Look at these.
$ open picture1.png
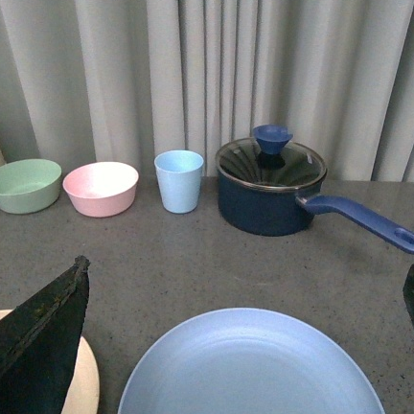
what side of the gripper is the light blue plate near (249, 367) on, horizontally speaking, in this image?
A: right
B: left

A: right

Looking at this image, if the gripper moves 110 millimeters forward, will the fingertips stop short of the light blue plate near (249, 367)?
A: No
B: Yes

B: Yes

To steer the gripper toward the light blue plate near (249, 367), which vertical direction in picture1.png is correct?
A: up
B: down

B: down

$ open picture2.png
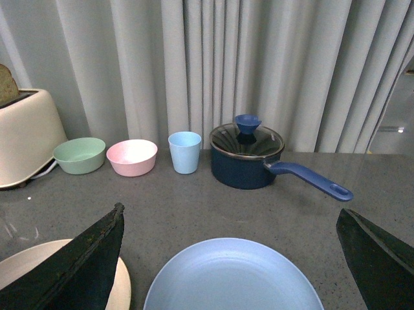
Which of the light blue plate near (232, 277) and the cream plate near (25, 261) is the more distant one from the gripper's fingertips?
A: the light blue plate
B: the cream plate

B: the cream plate

